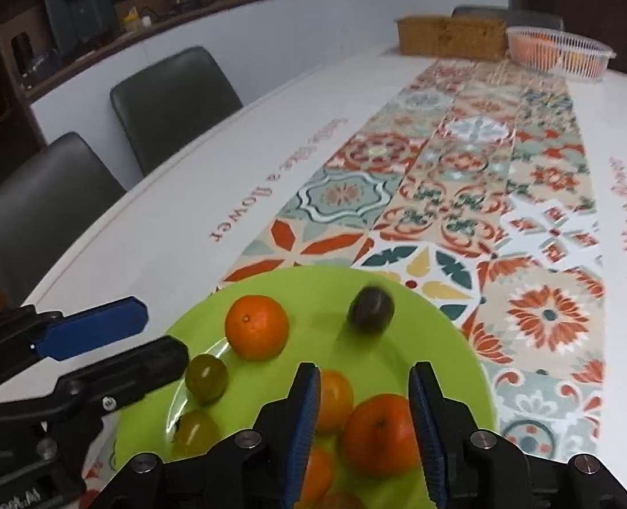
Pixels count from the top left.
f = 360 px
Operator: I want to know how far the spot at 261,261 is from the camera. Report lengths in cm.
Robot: Its depth is about 29.7 centimetres.
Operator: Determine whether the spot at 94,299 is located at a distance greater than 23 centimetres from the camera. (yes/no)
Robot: Yes.
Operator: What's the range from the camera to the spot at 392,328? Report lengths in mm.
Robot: Around 200 millimetres.
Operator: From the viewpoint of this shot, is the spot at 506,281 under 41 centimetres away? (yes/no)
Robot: Yes.
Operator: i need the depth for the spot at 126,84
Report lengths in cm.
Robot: That's 81.5 centimetres.
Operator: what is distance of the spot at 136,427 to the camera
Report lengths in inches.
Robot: About 7.3 inches from the camera.
